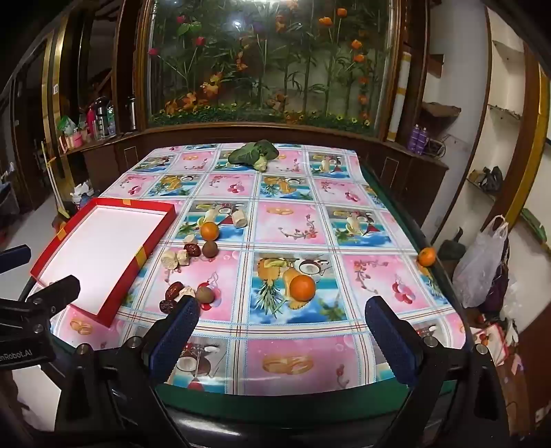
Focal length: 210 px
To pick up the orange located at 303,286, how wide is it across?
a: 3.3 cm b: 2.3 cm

a

